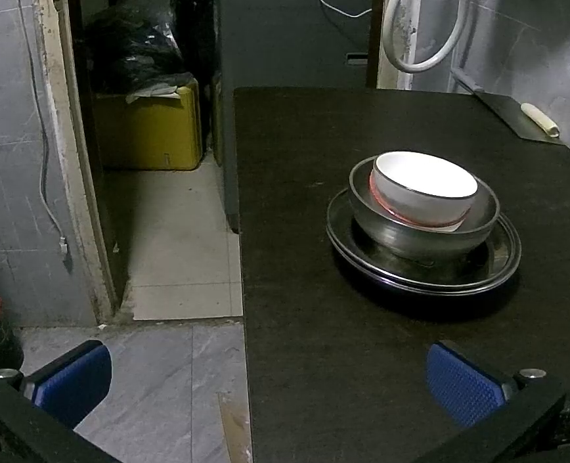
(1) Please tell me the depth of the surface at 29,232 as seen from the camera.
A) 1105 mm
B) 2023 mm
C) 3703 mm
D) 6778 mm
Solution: A
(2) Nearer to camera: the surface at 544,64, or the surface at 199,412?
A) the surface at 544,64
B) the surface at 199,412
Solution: A
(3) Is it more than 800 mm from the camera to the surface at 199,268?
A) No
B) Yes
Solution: B
